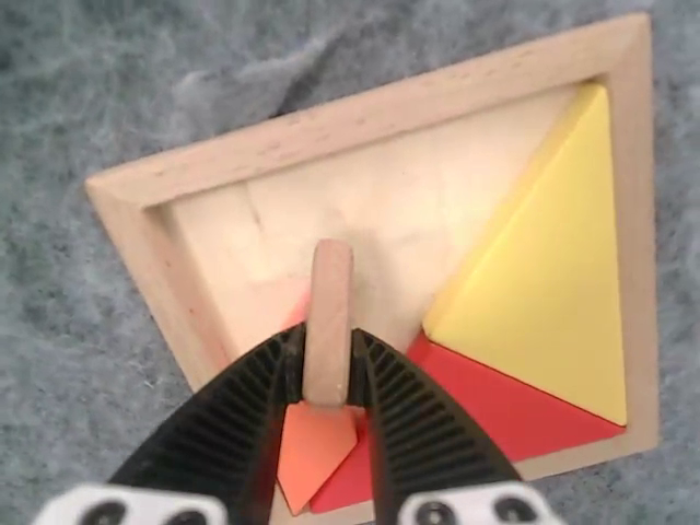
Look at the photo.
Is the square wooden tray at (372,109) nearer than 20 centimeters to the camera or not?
yep
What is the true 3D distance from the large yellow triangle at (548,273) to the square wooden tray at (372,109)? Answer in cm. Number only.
6.2
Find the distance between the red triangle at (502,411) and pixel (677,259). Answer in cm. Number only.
6.5
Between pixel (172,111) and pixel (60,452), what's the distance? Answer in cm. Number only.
10.9
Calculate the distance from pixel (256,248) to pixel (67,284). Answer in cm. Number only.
5.0
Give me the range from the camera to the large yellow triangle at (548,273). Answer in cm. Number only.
12.8
